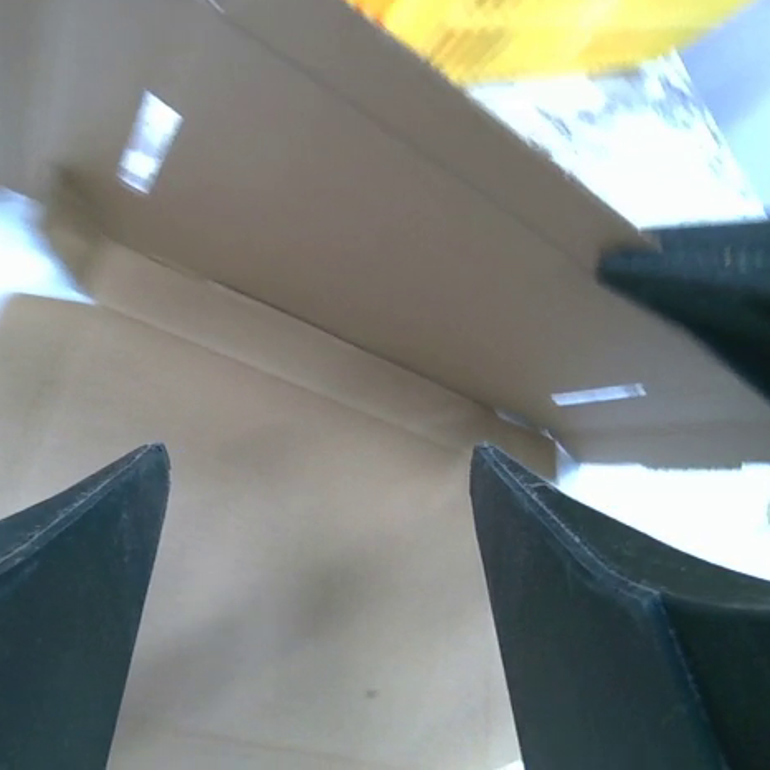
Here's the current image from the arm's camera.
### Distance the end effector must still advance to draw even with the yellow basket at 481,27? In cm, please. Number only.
26.6

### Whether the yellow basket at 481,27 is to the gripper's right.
yes

